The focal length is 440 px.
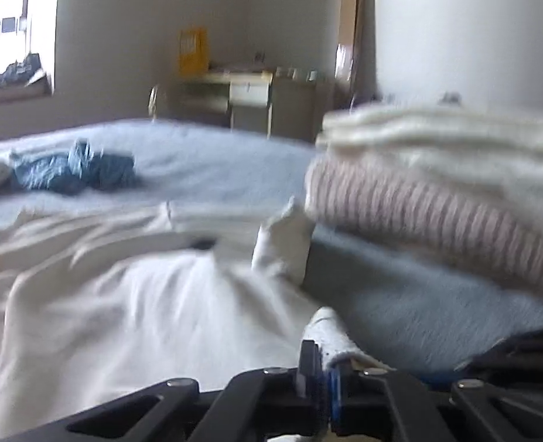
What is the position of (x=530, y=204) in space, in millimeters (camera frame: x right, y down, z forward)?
(224, -18, 333)

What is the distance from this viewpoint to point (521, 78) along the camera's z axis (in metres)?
1.521

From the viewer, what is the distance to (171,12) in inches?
90.46

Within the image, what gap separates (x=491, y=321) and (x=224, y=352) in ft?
0.712

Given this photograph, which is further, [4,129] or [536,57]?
[4,129]

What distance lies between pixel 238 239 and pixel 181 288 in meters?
0.162

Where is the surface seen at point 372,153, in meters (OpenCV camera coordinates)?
(0.110, -0.074, 0.466)

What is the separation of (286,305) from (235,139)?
0.944 meters

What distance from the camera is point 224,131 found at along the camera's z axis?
134.2cm

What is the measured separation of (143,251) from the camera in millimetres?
414

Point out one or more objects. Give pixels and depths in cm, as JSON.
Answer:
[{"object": "cream garment", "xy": [83, 305], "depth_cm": 33.5}, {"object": "blue garment", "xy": [75, 169], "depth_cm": 71.6}]

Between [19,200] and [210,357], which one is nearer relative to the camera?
[210,357]

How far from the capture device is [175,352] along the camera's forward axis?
264 millimetres

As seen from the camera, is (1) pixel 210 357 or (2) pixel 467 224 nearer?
(1) pixel 210 357

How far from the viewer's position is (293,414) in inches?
3.84

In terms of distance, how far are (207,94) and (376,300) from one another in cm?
207.3

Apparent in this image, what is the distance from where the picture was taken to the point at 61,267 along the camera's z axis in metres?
0.370

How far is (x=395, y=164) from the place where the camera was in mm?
443
